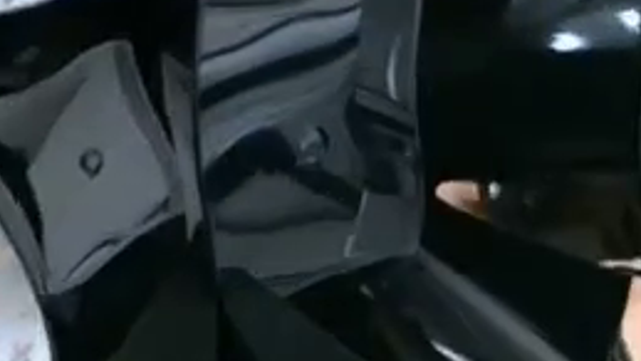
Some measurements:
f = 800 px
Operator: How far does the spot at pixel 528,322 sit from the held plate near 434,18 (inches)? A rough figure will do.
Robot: 2 inches
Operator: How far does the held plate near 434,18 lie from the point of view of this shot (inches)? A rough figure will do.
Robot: 5 inches
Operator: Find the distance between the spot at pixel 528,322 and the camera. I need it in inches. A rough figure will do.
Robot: 6 inches
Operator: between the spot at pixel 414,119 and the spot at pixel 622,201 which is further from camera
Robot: the spot at pixel 622,201
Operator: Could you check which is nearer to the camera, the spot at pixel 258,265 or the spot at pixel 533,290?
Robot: the spot at pixel 258,265
